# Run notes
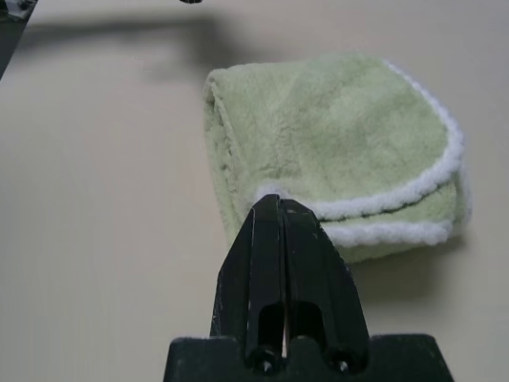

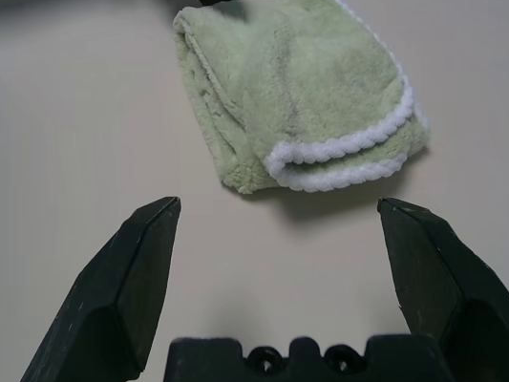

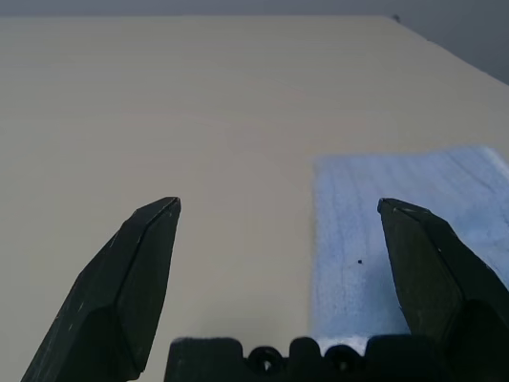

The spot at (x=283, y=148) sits 0.380 meters from the camera.
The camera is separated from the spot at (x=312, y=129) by 0.417 meters.
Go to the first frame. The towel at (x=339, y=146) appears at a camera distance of 0.200 meters.
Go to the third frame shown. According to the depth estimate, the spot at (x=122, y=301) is 0.077 meters from the camera.
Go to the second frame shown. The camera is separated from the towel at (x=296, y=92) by 0.206 meters.
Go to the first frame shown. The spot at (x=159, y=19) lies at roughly 0.404 meters from the camera.
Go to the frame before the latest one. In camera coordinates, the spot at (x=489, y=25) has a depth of 0.359 meters.
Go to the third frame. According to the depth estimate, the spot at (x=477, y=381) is 0.077 meters from the camera.
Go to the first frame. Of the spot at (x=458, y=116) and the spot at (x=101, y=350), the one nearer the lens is the spot at (x=101, y=350).
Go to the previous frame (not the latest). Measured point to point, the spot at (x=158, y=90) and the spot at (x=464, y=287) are 0.237 meters apart.
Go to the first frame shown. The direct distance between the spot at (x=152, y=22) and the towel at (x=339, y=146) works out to 0.299 meters.
